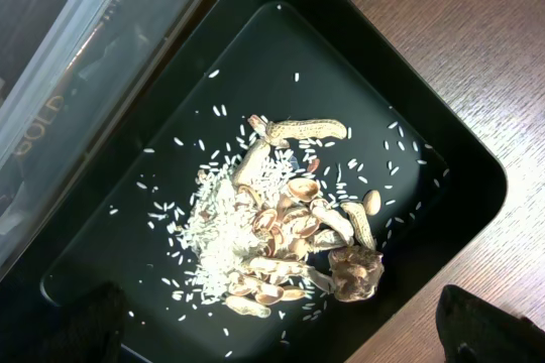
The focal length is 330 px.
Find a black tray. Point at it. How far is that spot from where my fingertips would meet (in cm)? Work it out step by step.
Where the fingertips would meet: at (279, 300), depth ≈ 9.5 cm
Black tray: at (265, 40), depth ≈ 19.6 cm
Forward = object depth - fingertip depth = 19.6 - 9.5 = 10.1 cm
Right of the fingertips ≈ -0.8 cm
Down from the fingertips ≈ -11.8 cm
Distance = √(forward² + right² + down²) = √(10.1² + (-0.8)² + (-11.8)²) = 15.6 cm
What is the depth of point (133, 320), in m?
0.233
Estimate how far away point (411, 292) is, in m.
0.198
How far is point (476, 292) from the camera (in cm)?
24.8
